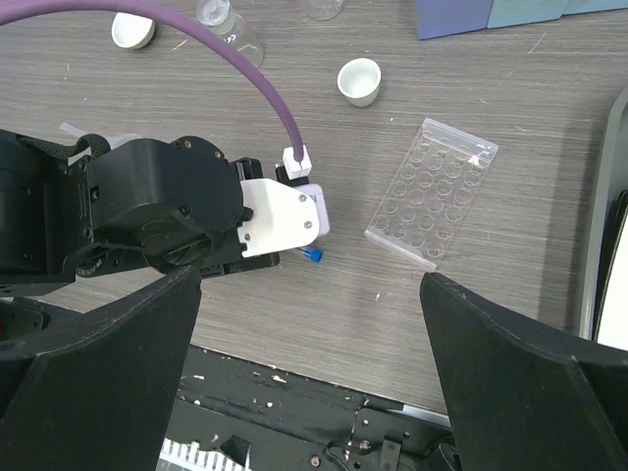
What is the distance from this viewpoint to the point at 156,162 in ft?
0.611

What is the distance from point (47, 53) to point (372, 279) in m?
0.588

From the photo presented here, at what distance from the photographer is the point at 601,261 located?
310mm

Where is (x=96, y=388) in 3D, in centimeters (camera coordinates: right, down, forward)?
(-4.7, 3.2, 8.1)

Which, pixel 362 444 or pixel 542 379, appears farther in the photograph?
pixel 362 444

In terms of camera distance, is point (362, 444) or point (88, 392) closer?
point (88, 392)

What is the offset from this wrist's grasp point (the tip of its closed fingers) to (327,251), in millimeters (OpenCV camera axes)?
(15, 0, 267)

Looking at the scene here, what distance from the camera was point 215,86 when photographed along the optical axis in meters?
0.486

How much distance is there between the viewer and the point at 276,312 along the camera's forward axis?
1.380ft

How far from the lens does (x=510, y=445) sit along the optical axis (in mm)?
82

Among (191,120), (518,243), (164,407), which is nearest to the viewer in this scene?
(164,407)

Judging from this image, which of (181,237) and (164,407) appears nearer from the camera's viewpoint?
(164,407)

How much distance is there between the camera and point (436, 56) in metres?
0.422

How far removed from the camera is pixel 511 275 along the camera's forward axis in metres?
0.368

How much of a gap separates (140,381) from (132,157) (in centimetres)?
12.3

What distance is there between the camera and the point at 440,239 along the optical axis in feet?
1.257

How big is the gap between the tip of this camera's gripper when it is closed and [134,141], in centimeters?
11.5

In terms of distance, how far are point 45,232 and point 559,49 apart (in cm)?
47.6

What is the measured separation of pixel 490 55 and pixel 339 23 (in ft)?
0.584

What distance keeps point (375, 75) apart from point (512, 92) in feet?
0.471

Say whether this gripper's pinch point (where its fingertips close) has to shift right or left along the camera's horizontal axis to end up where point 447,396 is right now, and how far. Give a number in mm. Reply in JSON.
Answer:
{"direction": "right", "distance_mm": 44}

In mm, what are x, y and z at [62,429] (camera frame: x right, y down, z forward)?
(-47, 36, 70)

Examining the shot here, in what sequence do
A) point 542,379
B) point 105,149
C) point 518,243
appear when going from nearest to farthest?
1. point 542,379
2. point 105,149
3. point 518,243

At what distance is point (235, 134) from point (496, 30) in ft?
1.030

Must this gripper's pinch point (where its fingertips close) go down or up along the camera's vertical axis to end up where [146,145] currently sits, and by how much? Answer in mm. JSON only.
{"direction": "up", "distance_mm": 62}

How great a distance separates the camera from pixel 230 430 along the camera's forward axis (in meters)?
0.409

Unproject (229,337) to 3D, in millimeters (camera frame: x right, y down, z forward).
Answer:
(-97, 114, 430)
